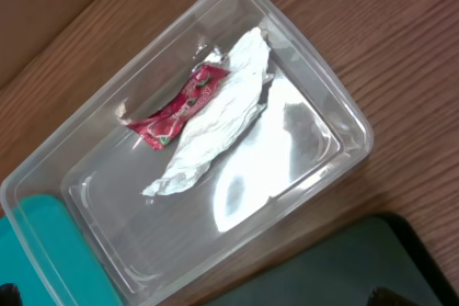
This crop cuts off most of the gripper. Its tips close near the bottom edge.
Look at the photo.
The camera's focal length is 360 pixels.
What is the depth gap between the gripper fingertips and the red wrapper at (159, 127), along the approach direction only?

It's 30.2 centimeters.

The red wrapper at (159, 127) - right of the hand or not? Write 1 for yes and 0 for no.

0

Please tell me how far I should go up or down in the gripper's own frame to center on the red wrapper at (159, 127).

The gripper should go 4.4 centimeters down.

